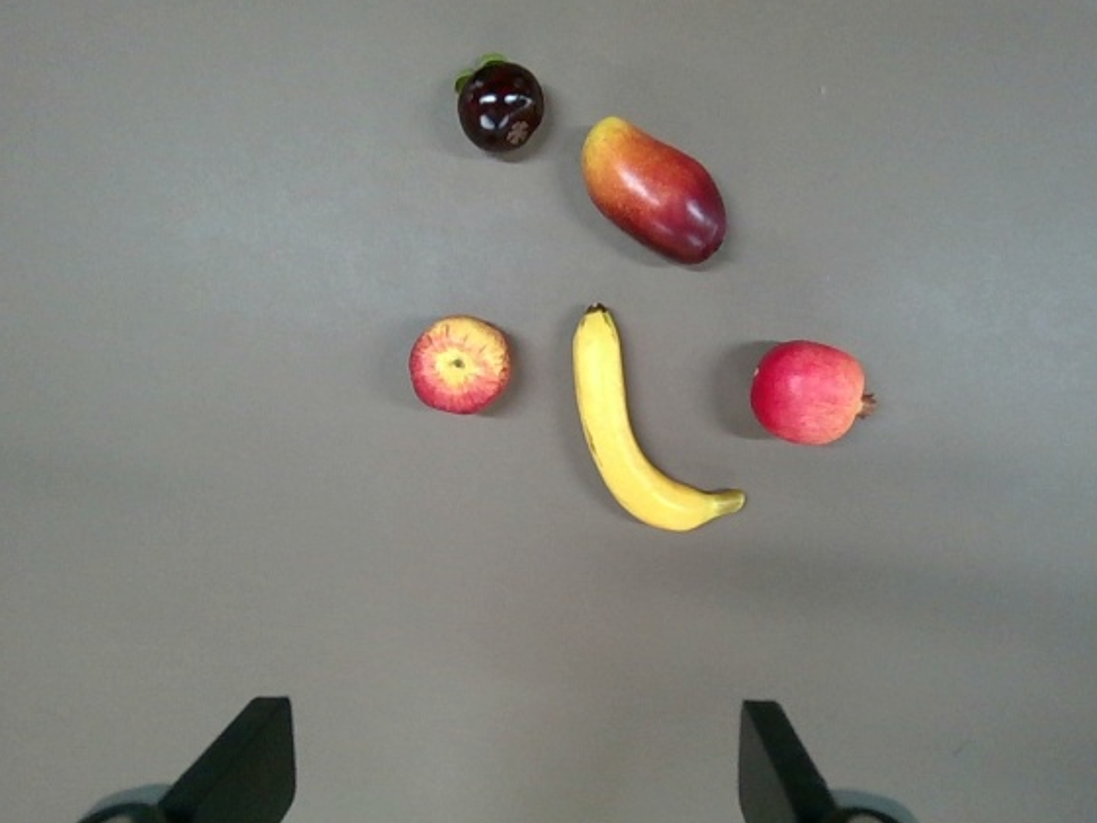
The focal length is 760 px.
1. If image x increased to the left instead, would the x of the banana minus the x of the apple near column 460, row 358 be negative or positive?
negative
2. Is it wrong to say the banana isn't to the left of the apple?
no
